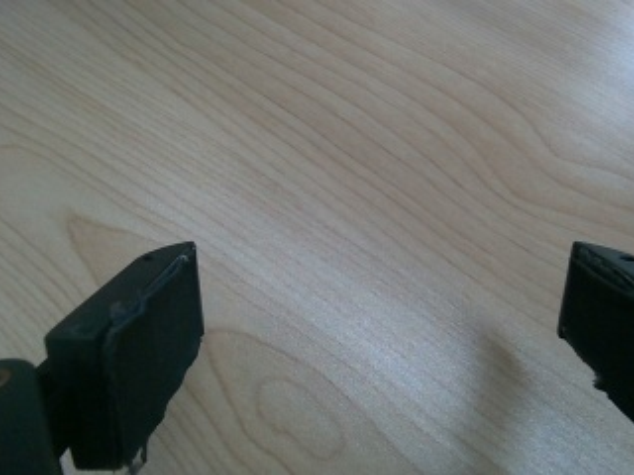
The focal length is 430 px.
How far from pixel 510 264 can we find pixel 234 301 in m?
0.081

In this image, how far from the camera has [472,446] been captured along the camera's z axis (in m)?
0.101

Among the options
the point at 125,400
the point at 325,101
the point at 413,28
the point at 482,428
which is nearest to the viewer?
the point at 125,400

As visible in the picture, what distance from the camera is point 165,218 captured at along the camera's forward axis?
0.132 m

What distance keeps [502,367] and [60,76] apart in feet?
0.584

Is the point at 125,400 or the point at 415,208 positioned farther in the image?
the point at 415,208

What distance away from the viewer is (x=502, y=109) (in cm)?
15.5

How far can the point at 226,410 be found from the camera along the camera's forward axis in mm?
106

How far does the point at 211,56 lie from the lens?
0.550 ft

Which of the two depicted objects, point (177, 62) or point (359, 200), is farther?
point (177, 62)

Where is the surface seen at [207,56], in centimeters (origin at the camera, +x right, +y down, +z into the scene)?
(-4.2, -7.0, 16.8)

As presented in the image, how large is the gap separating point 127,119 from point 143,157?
1.9 cm

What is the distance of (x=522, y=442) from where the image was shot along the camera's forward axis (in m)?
0.102

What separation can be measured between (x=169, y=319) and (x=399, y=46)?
14.3 centimetres

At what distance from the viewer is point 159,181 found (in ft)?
0.456

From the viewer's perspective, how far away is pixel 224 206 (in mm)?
135

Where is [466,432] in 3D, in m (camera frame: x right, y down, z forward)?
(0.037, 0.048, 0.103)
